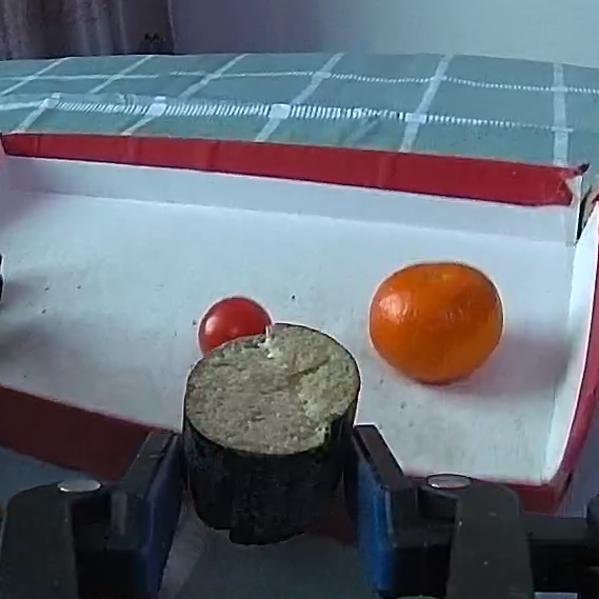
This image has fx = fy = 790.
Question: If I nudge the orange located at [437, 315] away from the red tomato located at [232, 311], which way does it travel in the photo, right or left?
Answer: Right

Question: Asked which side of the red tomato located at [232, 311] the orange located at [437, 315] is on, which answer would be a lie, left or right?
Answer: Left

